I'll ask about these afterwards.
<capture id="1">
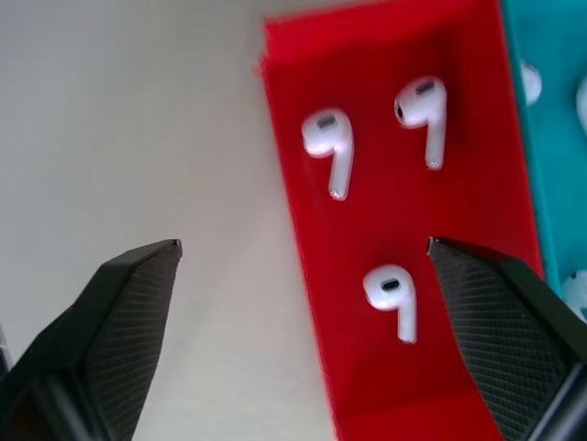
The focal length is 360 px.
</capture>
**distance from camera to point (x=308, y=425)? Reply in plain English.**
I'd estimate 192 mm.

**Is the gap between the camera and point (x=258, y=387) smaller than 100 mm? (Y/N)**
N

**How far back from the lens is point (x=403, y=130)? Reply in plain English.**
Close to 189 mm.

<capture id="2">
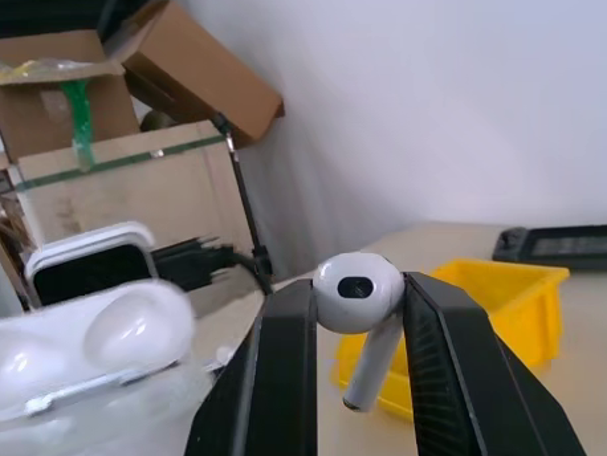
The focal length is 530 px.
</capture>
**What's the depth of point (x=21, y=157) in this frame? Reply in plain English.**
Roughly 1029 mm.

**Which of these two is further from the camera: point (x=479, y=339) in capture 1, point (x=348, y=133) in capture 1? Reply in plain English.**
It would be point (x=348, y=133) in capture 1.

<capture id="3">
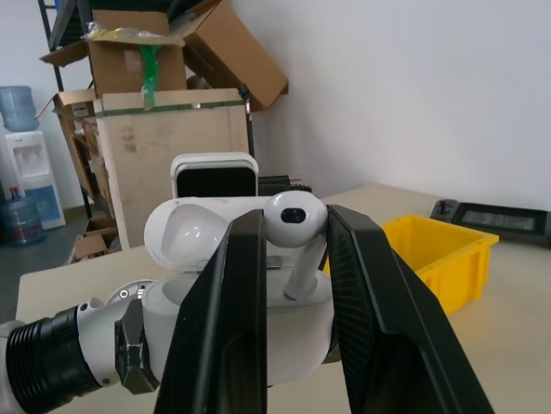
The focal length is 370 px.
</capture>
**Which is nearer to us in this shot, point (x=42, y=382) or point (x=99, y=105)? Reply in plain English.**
Point (x=42, y=382) is closer.

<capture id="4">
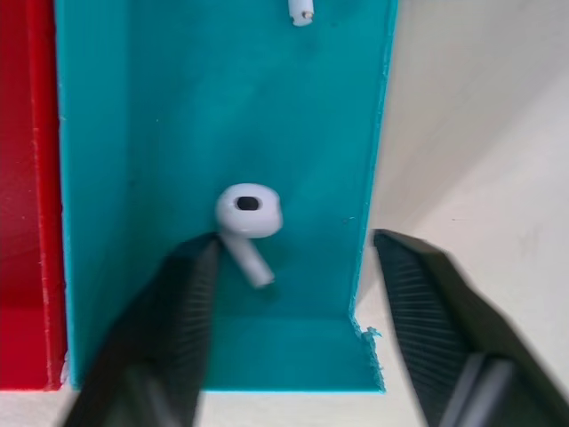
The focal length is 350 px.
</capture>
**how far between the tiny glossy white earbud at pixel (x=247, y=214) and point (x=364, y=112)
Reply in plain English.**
I get 46 mm.

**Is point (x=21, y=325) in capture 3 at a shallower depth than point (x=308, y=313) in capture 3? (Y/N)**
N

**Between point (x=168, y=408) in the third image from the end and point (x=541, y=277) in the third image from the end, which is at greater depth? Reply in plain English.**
Point (x=541, y=277) in the third image from the end is further.

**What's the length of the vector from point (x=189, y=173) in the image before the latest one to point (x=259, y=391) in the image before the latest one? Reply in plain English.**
That's roughly 140 mm.

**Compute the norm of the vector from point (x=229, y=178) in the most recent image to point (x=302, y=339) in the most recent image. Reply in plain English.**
54 mm

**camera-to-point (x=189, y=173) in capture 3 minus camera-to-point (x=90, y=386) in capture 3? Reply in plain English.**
That's about -37 mm.

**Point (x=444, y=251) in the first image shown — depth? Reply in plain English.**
It's 96 mm away.

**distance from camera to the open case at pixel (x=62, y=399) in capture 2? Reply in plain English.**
About 112 mm.

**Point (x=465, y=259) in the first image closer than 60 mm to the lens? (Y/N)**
N

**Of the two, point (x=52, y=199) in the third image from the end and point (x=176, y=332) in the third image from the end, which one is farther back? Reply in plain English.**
Farther: point (x=52, y=199) in the third image from the end

